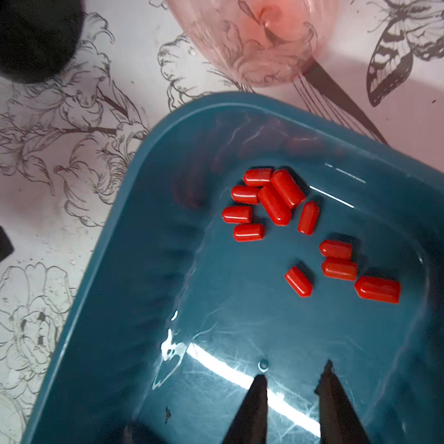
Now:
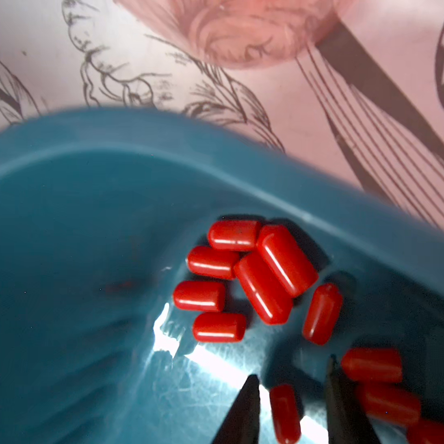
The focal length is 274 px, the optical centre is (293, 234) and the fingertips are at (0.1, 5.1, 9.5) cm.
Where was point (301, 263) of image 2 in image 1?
[296, 190]
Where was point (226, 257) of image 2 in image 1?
[253, 190]
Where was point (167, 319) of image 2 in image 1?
[217, 232]
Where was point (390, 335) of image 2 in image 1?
[345, 230]
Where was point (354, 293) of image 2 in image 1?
[325, 208]
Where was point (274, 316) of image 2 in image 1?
[281, 219]
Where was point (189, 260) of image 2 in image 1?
[232, 193]
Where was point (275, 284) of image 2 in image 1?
[281, 201]
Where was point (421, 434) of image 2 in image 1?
[362, 283]
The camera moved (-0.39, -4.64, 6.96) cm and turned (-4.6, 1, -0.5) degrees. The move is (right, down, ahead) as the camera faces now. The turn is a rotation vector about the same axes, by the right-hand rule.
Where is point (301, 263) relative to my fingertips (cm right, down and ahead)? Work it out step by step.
Match in image 1: (296, 190)
Lens distortion: small
With the camera's turn undone = (296, 190) rotated by (4.6, -1, 0.5) degrees = (292, 167)
Parallax in y = 167 - 263 = -96 px
Pixels from centre = 167 - 234 = -67 px
Depth = (focal length * move down - pixels from centre * move ahead) / parallax = (274 * (-4.64) - (-67) * 6.96) / (-96) = (-1271.36 - (-466.32)) / (-96) = -805.04 / (-96) = 8.4 cm
Right of the camera = (x - centre x) * depth / focal length = (301 - 293) * 8.4 / 274 = 0.2 cm
Down from the camera = (y - centre y) * depth / focal length = (263 - 234) * 8.4 / 274 = 0.9 cm
Offset = (right, down, depth) - fingertips = (0.2, 0.9, 8.4) - (0.1, 5.1, 9.5) = (0.1, -4.2, -1.1) cm
If I closed now, would that point be between the fingertips? no
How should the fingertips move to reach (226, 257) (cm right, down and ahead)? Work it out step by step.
Match in image 1: (253, 190)
Lens distortion: small
With the camera's turn undone = (253, 190) rotated by (4.6, -1, 0.5) degrees = (248, 167)
Parallax in y = 167 - 257 = -90 px
Pixels from centre = 167 - 234 = -67 px
Depth = (focal length * move down - pixels from centre * move ahead) / parallax = (274 * (-4.64) - (-67) * 6.96) / (-90) = (-1271.36 - (-466.32)) / (-90) = -805.04 / (-90) = 8.9 cm
Right of the camera = (x - centre x) * depth / focal length = (226 - 293) * 8.9 / 274 = -2.2 cm
Down from the camera = (y - centre y) * depth / focal length = (257 - 234) * 8.9 / 274 = 0.7 cm
Offset = (right, down, depth) - fingertips = (-2.2, 0.7, 8.9) - (0.1, 5.1, 9.5) = (-2.3, -4.4, -0.6) cm
If I closed now, would that point be between the fingertips? no
